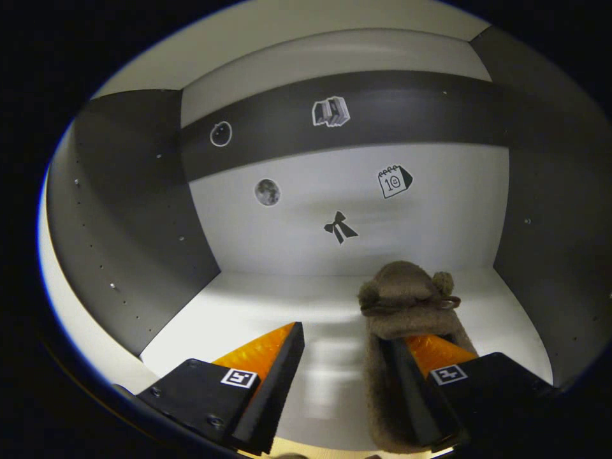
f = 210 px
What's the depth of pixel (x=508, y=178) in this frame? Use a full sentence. Looking through the camera, pixel (x=508, y=178) is about 0.164 metres away.
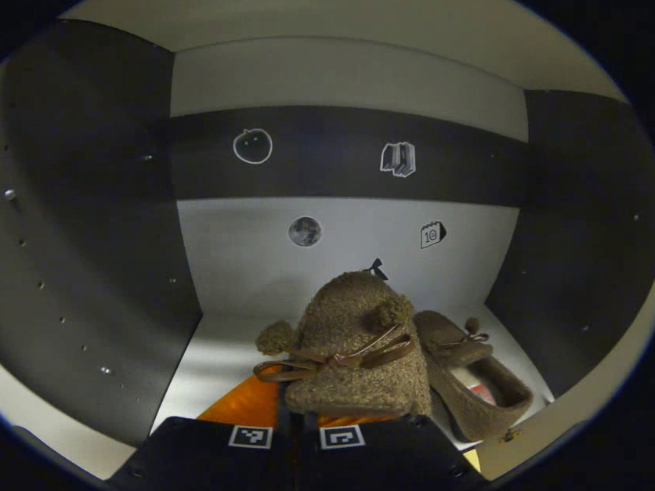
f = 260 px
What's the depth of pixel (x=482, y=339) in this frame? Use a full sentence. Looking through the camera, pixel (x=482, y=339) is about 0.222 metres away.
